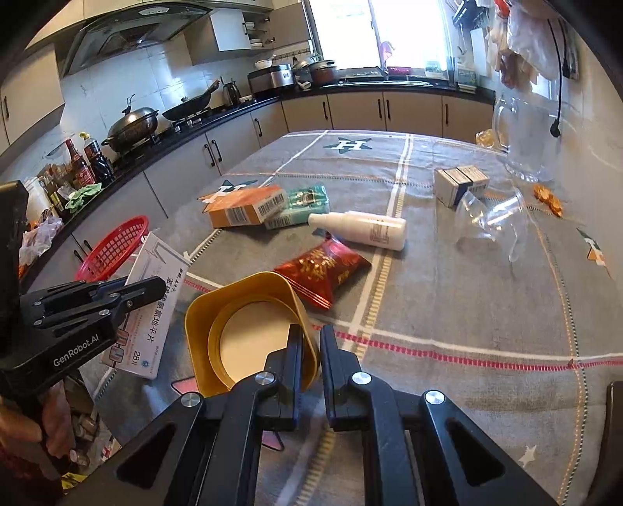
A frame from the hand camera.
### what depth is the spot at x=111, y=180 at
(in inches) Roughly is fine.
It's about 26 inches away.

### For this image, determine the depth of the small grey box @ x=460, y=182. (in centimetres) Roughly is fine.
That's 23 centimetres.

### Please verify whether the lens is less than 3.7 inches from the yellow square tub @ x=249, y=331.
No.

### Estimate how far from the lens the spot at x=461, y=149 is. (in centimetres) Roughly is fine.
About 38 centimetres.

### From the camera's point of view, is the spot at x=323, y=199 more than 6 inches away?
Yes.

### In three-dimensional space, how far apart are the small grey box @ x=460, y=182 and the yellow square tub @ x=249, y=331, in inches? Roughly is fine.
It's about 11 inches.

